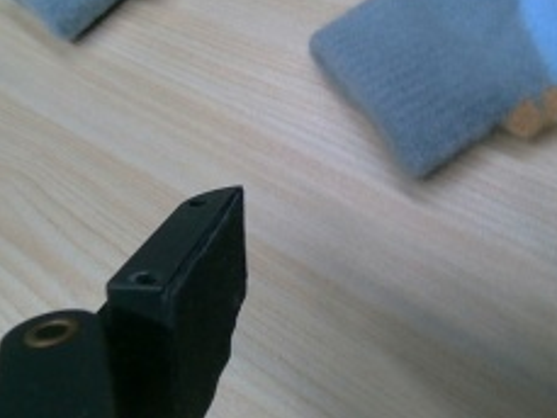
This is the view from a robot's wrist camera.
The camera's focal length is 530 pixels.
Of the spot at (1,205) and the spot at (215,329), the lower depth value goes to the spot at (215,329).
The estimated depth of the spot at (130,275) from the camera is 7.0 centimetres.
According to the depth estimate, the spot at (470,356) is 11.8 centimetres from the camera.
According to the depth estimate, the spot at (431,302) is 12.5 centimetres from the camera.
